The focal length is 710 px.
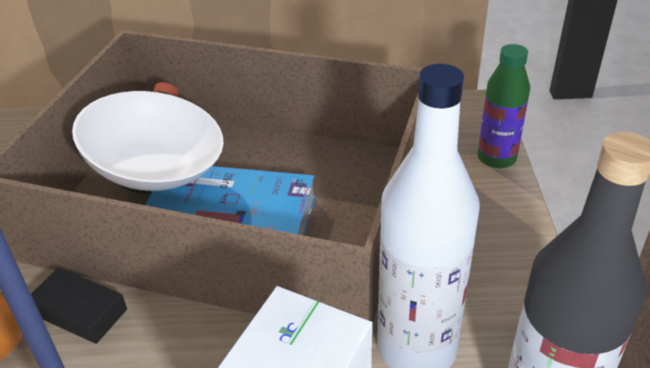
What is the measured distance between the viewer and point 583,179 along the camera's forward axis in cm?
185.3

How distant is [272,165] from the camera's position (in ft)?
2.91

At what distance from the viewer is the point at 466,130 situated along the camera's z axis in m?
0.93

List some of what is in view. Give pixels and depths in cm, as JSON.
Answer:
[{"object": "box", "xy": [78, 304], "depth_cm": 69.8}, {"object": "bottle", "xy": [589, 271], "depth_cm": 45.9}, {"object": "bowl", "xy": [147, 139], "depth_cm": 82.0}]

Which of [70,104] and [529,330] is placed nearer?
[529,330]

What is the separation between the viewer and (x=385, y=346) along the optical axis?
2.139 feet

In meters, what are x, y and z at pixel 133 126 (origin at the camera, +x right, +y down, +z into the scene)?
(-0.220, -0.066, 0.822)

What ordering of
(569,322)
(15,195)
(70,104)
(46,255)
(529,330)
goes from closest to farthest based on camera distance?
(569,322) < (529,330) < (15,195) < (46,255) < (70,104)

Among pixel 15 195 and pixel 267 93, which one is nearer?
pixel 15 195

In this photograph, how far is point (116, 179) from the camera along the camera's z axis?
2.350 ft

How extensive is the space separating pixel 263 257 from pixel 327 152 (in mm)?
278

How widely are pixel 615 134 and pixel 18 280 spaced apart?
366mm

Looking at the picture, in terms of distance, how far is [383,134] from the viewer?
0.90 metres

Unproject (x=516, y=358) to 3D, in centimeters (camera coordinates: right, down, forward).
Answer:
(14.7, 13.4, 55.1)

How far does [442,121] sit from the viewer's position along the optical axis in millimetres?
491

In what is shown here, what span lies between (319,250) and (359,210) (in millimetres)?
202

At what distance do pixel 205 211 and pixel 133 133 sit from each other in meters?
0.13

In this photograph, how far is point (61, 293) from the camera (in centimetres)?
71.0
